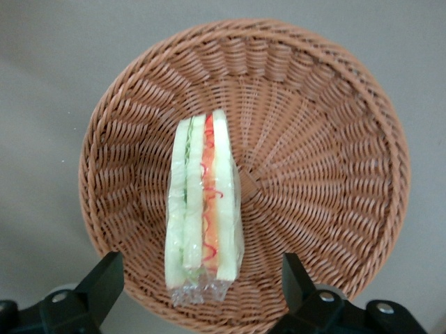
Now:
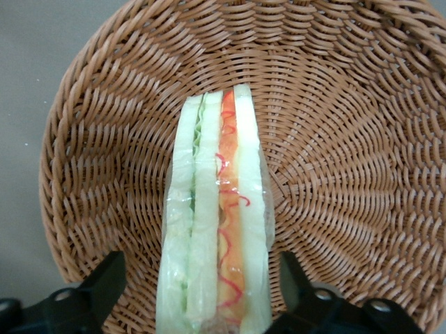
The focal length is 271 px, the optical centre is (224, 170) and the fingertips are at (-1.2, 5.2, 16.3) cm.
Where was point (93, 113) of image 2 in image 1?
[113, 137]
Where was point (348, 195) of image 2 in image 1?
[306, 185]
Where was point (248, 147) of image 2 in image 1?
[222, 157]
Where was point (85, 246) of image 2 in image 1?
[113, 234]
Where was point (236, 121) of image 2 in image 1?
[214, 138]
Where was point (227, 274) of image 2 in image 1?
[208, 241]
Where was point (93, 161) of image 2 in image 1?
[115, 171]
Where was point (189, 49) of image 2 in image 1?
[179, 84]
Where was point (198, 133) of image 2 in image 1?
[188, 149]
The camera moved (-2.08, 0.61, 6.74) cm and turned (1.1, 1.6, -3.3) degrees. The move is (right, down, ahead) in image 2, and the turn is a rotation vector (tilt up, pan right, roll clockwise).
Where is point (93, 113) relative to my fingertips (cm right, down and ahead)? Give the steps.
In image 1: (113, 137)
Lens distortion: small
Without the rotation = (113, 137) rotated by (-1.1, -1.6, 3.3) degrees = (106, 135)
Disparity in y = 135 - 113 = 22 px
Pixels from centre = 135 - 170 = -35 px
Depth = (focal length × move down - pixels from centre × move ahead) / disparity = (271 × 0.61 - (-35) × 6.74) / 22 = (165.31 - (-235.9)) / 22 = 401.21 / 22 = 18.2 cm
Right of the camera = (x - centre x) × depth / focal length = (93 - 224) × 18.2 / 271 = -8.8 cm
Down from the camera = (y - centre y) × depth / focal length = (113 - 170) × 18.2 / 271 = -3.8 cm
From the fingertips = (right, down, depth) - fingertips = (-8.8, -3.8, 18.2) - (-1.2, 5.2, 16.3) = (-7.6, -9.0, 1.9) cm
If I closed now, would that point be between the fingertips? no
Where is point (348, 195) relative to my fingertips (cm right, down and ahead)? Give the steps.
In image 1: (306, 185)
Lens distortion: small
Without the rotation = (306, 185) rotated by (-1.1, -1.6, 3.3) degrees = (297, 195)
Disparity in x = 297 - 348 = -51 px
Pixels from centre = 297 - 224 = 73 px
Depth = (focal length × move right - pixels from centre × move ahead) / disparity = (271 × (-2.08) - 73 × 6.74) / (-51) = (-563.68 - 492.02) / (-51) = -1055.7 / (-51) = 20.7 cm
Right of the camera = (x - centre x) × depth / focal length = (348 - 224) × 20.7 / 271 = 9.5 cm
Down from the camera = (y - centre y) × depth / focal length = (195 - 170) × 20.7 / 271 = 1.9 cm
From the fingertips = (right, down, depth) - fingertips = (9.5, 1.9, 20.7) - (-1.2, 5.2, 16.3) = (10.7, -3.3, 4.4) cm
If I closed now, would that point be between the fingertips? no
